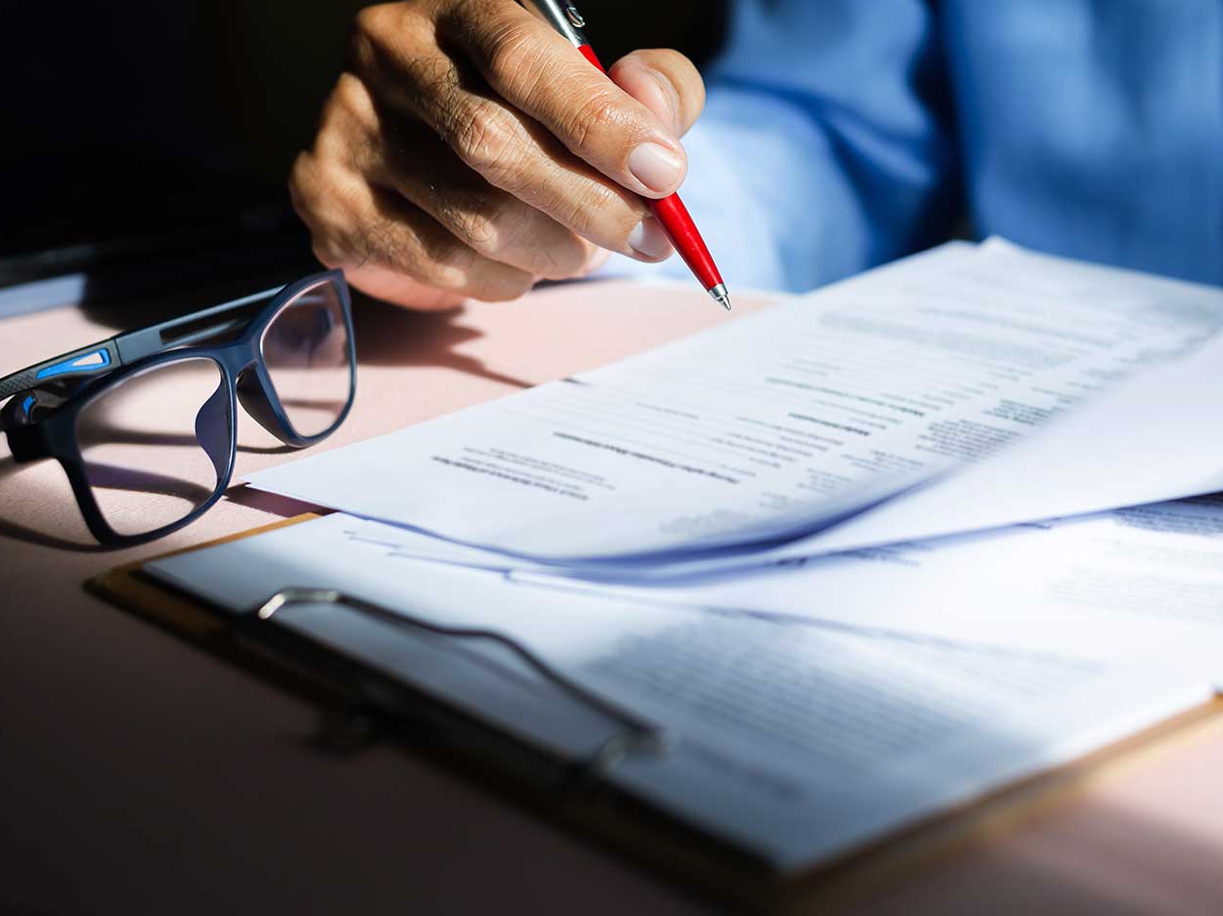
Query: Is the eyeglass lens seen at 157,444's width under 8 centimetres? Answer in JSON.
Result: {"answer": true}
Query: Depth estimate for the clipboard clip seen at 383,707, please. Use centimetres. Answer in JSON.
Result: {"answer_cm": 34}
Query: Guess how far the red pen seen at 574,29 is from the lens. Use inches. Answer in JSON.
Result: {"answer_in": 21}
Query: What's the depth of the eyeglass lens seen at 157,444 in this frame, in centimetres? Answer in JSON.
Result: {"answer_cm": 47}
